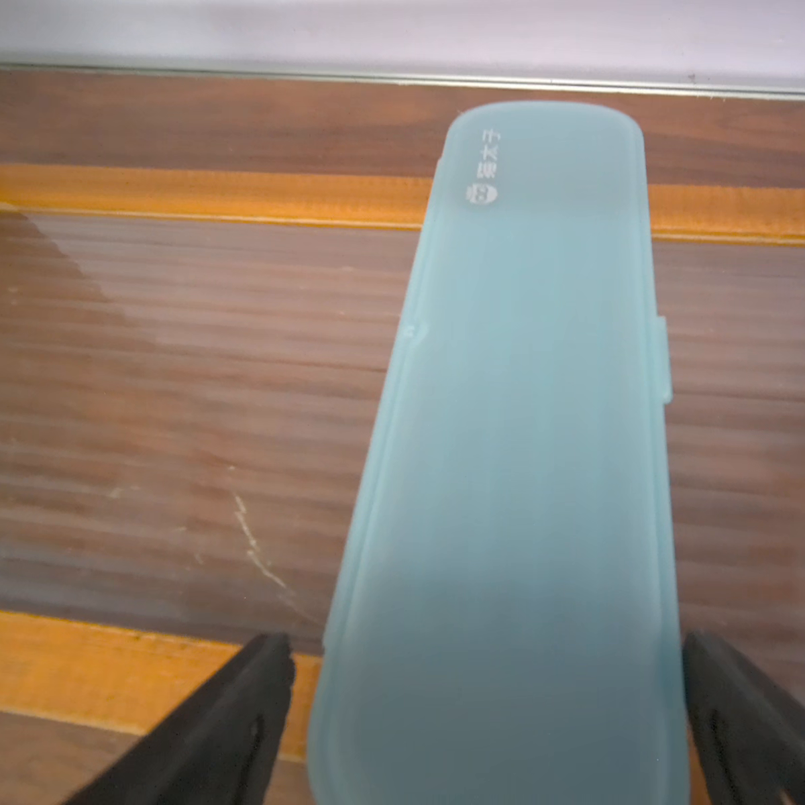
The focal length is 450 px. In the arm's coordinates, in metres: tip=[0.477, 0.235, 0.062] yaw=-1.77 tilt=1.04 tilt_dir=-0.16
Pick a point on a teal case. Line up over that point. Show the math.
Teal case: pixel (502, 683)
Where the gripper would land: (467, 662)
Gap right in the image ≈ 0.008 m
Gap up in the image ≈ -0.004 m
Image right, in the arm's axes = (cos(yaw), sin(yaw)) = (cos(-1.77), sin(-1.77)) = (-0.198, -0.980)
Image up, in the arm's axes = (-sin(yaw), cos(yaw)) = (0.980, -0.198)
Move = gap right · image right + gap up · image up = 0.008 · (-0.198, -0.980) + (-0.004) · (0.980, -0.198) = (-0.006, -0.007) m
Target = tip + move = (0.477, 0.235) + (-0.006, -0.007) = (0.471, 0.228) m
Distance to move = √((-0.006)² + (-0.007)²) = 0.009 m
Lined up before the move (within 0.02 m)? 0.009 < 0.02, so yes
